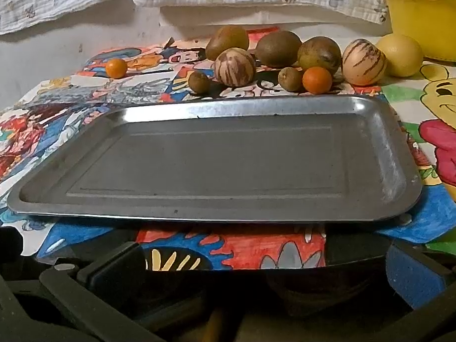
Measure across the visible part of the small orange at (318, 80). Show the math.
True size ~ 3.4 cm
Endpoints: (302, 80), (332, 80)
Size in pixels = 332 - 302 = 30 px
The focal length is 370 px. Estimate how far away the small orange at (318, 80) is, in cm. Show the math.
Distance = focal length * true size / size in pixels = 370 * 3.4 / 30 = 41.9 cm
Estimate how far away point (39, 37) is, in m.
0.67
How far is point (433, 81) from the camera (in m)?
0.42
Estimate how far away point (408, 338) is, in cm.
5.9
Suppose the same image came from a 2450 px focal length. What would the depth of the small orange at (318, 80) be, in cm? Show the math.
Distance = focal length * true size / size in pixels = 2450 * 3.4 / 30 = 277.7 cm
